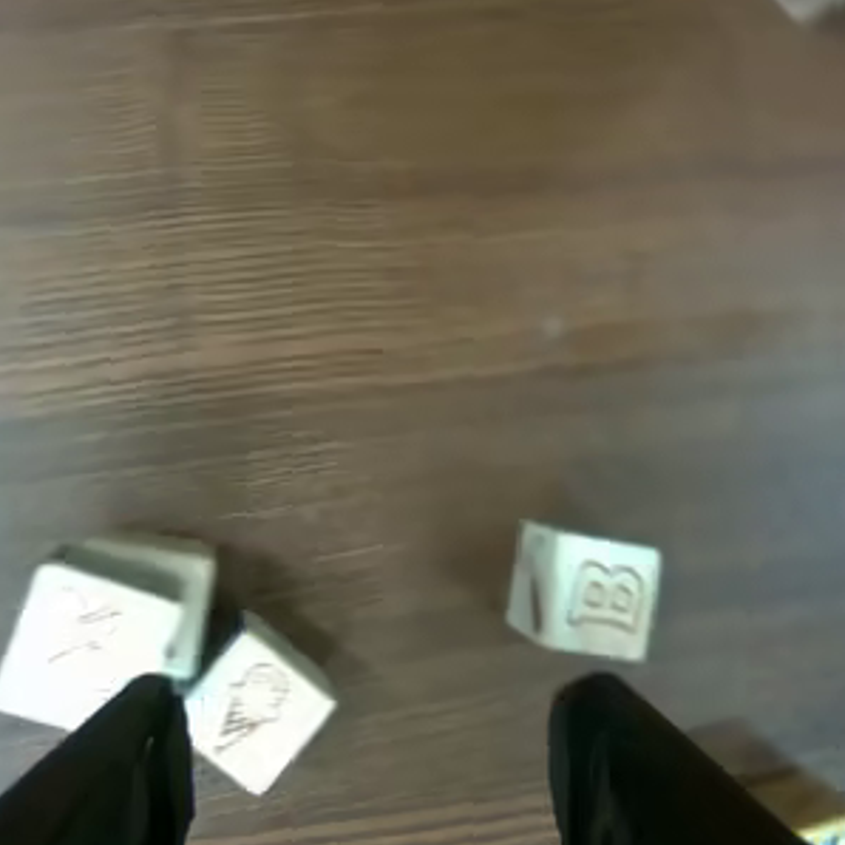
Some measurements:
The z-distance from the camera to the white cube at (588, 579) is nine inches.
